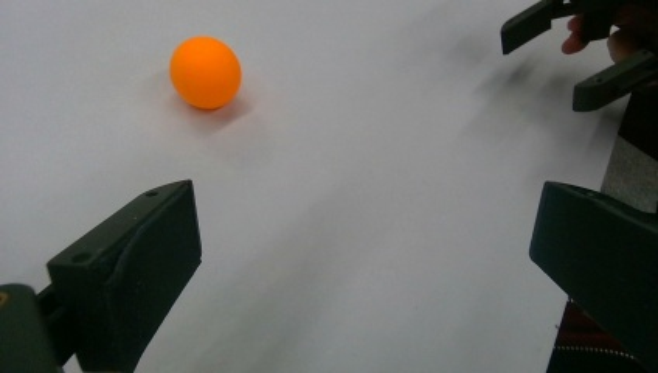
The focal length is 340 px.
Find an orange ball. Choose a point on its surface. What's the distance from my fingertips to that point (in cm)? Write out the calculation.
Where the fingertips would meet: pixel (359, 192), depth ≈ 11.2 cm
Orange ball: pixel (204, 66), depth ≈ 18.4 cm
Ahead = object depth - fingertip depth = 18.4 - 11.2 = 7.2 cm
Right of the fingertips ≈ -7.8 cm
Down from the fingertips ≈ -6.8 cm
Distance = √(ahead² + right² + down²) = √(7.2² + (-7.8)² + (-6.8)²) = 12.6 cm
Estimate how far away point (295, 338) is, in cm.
15.2
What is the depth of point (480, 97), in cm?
27.8
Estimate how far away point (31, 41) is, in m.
0.209
